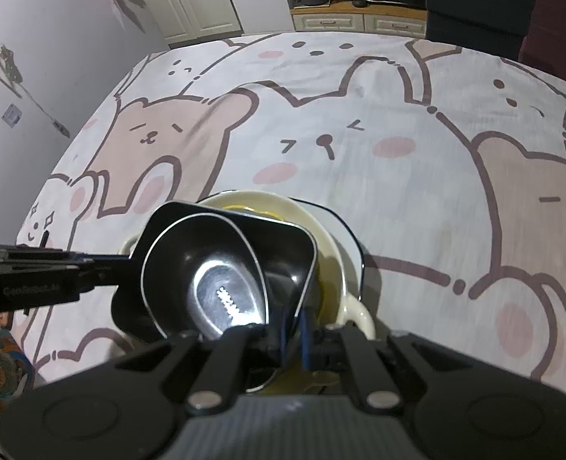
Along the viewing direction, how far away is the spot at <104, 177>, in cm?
43.1 cm.
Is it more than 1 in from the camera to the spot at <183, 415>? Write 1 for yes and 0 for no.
1
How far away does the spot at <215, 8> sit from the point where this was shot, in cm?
Estimated at 186.5 cm.
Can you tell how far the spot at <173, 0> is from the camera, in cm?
Its depth is about 183.0 cm.
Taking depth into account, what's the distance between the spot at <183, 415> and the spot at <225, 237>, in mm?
Roughly 145 mm in a straight line.
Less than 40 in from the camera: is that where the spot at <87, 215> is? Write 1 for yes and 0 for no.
1
